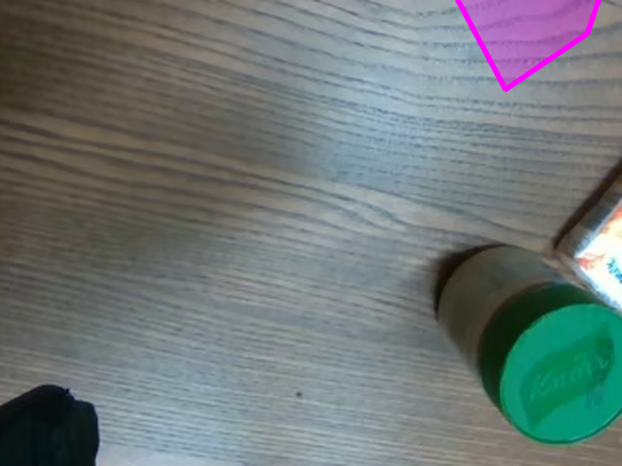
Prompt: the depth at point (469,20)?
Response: Approx. 0.283 meters

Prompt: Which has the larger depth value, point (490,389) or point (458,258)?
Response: Point (458,258)

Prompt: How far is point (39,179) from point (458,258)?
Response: Approx. 0.208 meters

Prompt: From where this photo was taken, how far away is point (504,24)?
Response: Approx. 0.285 meters

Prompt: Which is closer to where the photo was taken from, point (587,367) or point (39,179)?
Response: Point (587,367)

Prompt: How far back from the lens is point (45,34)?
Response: Approx. 0.269 meters

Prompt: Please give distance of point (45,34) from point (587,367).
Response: Approx. 0.274 meters

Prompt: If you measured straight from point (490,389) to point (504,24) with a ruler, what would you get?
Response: Approx. 0.174 meters

